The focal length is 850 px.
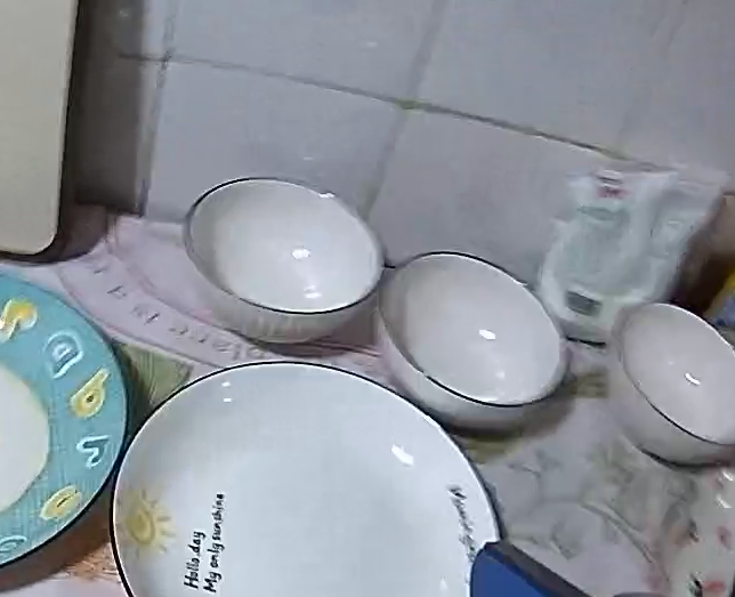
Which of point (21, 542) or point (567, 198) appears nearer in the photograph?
point (21, 542)

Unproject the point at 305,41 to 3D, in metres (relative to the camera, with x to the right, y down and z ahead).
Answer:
(-0.033, -0.151, 0.485)

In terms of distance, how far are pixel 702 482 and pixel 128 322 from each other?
0.398m

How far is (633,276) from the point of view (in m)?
0.572

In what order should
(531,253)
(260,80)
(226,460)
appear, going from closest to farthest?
1. (226,460)
2. (260,80)
3. (531,253)

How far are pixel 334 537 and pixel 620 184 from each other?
11.33 inches

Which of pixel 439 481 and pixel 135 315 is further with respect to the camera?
pixel 135 315

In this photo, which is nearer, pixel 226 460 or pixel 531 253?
pixel 226 460

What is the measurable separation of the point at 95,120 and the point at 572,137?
0.306 m

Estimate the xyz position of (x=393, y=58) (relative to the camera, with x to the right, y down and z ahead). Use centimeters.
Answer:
(1.8, -14.3, 49.6)

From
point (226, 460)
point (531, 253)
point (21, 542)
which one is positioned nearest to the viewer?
point (21, 542)

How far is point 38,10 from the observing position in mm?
409

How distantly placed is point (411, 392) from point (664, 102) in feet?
0.828

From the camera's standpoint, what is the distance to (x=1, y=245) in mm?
494

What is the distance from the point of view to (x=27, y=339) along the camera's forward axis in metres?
0.452

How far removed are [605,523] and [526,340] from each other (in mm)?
124

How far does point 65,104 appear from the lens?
0.446 meters

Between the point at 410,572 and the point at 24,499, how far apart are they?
201 mm

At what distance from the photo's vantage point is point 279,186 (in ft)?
1.761

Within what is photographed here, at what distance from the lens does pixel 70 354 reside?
44.7 centimetres

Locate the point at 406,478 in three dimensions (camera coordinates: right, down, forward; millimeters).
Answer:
(23, 98, 460)

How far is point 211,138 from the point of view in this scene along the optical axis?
1.736 ft

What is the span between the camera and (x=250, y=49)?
0.487 metres
